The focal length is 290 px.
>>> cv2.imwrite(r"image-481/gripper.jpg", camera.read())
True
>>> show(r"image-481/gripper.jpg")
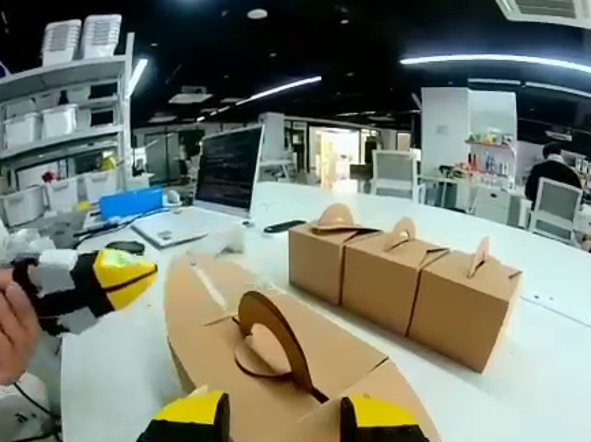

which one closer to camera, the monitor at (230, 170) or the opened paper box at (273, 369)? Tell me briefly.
I'd say the opened paper box.
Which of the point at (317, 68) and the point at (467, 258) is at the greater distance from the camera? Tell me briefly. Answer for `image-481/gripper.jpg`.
The point at (317, 68) is further.
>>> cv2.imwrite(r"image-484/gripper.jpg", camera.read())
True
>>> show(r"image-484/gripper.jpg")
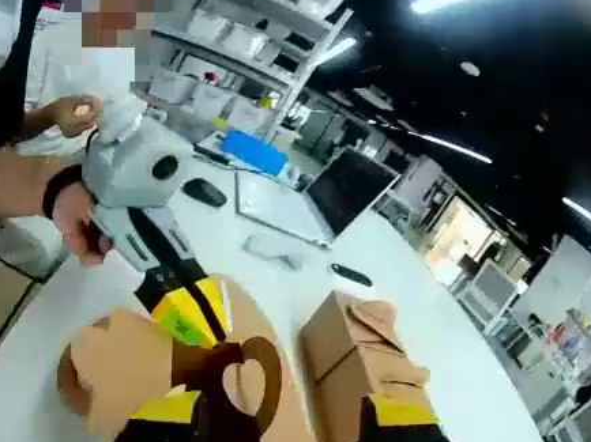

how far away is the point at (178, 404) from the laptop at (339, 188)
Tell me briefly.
Estimated: 30.8 in.
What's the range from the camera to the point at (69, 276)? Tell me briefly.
I'd estimate 9.6 in.
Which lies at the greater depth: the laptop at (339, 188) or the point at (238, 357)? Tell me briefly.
The laptop at (339, 188) is more distant.
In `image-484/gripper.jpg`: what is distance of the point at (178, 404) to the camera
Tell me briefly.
About 3.2 in from the camera.
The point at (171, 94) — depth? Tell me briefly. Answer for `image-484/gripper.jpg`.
I'd estimate 75.2 in.
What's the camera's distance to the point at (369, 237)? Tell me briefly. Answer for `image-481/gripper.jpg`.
I'd estimate 13.7 in.
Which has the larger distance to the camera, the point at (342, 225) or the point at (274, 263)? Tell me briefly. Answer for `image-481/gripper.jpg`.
I'd go with the point at (274, 263).
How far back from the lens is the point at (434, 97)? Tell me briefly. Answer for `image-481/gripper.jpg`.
About 172.1 in.
